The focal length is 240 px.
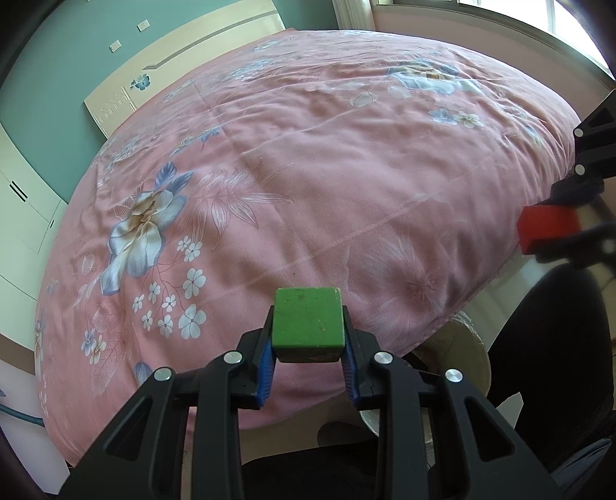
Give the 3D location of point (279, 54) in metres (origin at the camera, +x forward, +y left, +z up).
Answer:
(0.705, 0.130, 0.839)

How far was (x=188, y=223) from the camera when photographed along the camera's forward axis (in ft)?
0.81

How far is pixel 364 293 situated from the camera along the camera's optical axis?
183mm

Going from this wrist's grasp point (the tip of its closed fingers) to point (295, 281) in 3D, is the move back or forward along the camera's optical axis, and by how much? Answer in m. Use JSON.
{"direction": "forward", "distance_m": 0.053}

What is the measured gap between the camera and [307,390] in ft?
0.60

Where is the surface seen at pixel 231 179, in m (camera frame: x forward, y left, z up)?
(0.278, 0.101, 0.098)

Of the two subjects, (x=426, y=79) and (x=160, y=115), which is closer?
(x=426, y=79)

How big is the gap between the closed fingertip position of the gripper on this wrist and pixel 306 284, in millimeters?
53

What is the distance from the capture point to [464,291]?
8.70 inches

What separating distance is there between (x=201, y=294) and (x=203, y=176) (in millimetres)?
187

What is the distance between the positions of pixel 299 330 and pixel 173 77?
2168mm

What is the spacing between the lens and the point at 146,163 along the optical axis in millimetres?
416

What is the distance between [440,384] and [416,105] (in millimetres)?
348

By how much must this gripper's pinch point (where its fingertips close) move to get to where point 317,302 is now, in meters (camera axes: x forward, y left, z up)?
(-0.030, -0.003, 0.015)

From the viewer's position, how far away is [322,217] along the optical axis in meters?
0.20

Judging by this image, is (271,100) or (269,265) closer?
(269,265)

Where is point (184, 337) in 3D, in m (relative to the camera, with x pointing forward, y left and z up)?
(0.181, 0.114, -0.073)

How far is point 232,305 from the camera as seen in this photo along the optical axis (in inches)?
7.33

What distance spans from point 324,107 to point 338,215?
0.24 m

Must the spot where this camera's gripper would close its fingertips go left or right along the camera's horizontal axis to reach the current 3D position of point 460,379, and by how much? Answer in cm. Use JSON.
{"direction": "right", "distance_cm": 5.1}

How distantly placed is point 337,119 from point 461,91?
251 millimetres

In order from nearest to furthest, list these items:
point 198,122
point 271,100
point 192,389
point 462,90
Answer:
point 192,389
point 462,90
point 271,100
point 198,122

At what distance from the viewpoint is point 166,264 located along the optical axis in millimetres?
227

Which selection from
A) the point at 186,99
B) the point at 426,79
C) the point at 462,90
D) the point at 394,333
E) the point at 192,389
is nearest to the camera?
the point at 192,389

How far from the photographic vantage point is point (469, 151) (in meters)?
0.20

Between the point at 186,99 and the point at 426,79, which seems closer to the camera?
the point at 426,79

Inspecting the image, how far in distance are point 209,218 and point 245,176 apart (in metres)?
0.07
